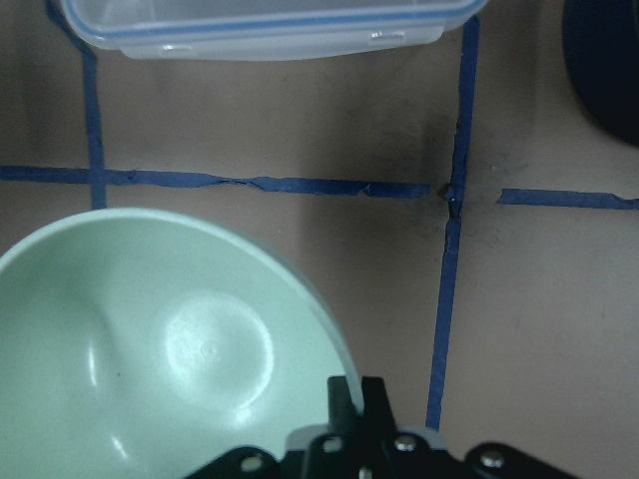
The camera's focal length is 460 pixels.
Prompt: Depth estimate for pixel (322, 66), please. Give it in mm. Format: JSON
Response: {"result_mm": 288}

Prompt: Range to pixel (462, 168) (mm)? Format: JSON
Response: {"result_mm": 297}

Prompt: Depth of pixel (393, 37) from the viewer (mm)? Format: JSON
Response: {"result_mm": 217}

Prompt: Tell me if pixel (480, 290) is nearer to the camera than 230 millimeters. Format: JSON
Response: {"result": false}

